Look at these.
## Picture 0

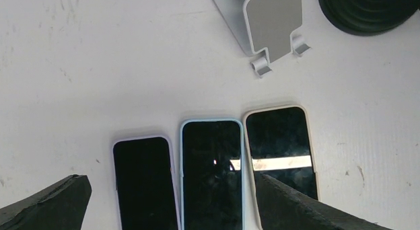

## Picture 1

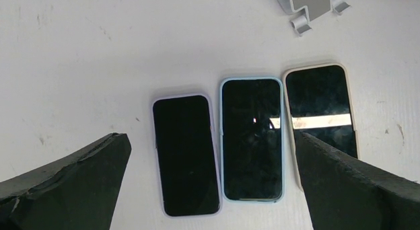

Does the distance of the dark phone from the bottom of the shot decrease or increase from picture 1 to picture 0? Decrease
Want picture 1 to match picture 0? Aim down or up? Up
